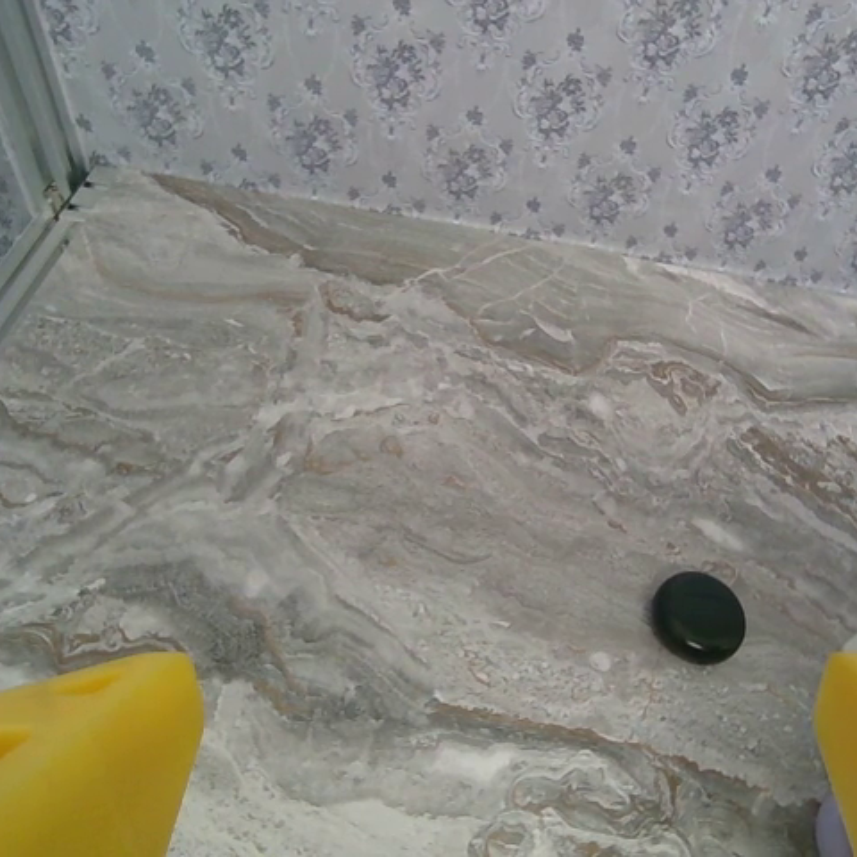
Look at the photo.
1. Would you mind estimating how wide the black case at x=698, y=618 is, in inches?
About 1.9 inches.
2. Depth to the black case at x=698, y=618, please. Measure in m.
Somewhere near 0.359 meters.
